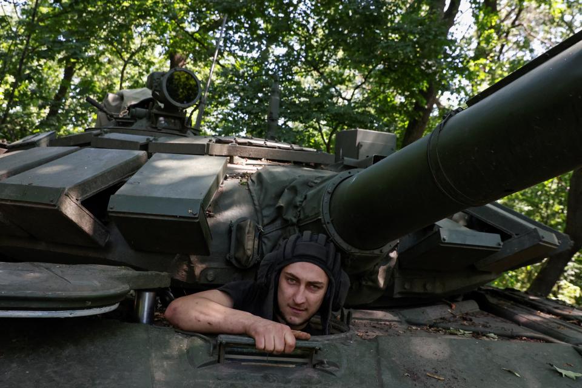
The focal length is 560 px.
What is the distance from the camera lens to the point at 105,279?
2.77 metres

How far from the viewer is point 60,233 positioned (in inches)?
153

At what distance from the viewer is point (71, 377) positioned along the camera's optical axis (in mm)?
2379

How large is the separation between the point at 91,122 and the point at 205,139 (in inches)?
549

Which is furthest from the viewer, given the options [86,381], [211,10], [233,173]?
[211,10]

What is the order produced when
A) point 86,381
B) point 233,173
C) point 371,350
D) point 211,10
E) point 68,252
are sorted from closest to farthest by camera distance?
1. point 86,381
2. point 371,350
3. point 68,252
4. point 233,173
5. point 211,10

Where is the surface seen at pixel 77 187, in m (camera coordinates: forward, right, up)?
(3.77, -1.45, 0.05)

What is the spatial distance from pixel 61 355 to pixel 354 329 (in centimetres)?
207

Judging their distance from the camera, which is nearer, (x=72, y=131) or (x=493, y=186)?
(x=493, y=186)

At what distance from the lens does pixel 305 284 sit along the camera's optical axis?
3234 mm

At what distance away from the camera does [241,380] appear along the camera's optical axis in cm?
262

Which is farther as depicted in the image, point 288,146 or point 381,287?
point 288,146

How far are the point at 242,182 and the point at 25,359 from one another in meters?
2.53

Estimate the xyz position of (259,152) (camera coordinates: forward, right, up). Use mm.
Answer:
(5312, -304, 397)

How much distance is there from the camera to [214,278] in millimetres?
3977

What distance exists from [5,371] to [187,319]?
95cm

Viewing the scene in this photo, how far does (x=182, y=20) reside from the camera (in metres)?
14.9

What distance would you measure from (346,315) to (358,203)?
3.11 ft

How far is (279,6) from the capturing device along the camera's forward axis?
514 inches

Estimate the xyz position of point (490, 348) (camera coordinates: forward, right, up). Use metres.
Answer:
(3.28, 1.18, -0.91)

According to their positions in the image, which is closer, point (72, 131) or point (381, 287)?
point (381, 287)

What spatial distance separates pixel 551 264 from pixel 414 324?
8222mm

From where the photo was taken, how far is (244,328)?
2.86 meters
